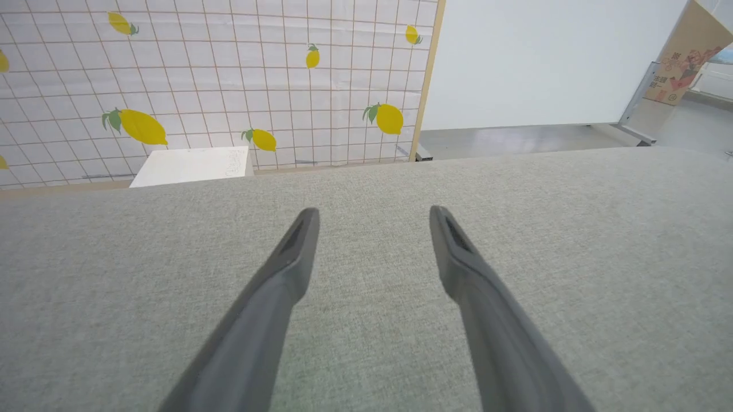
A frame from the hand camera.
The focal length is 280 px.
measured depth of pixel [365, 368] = 0.119 meters
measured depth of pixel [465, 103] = 1.035 meters
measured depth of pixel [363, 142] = 0.799 meters
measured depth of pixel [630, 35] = 1.048 meters
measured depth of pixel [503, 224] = 0.207 meters
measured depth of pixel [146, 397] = 0.104 meters
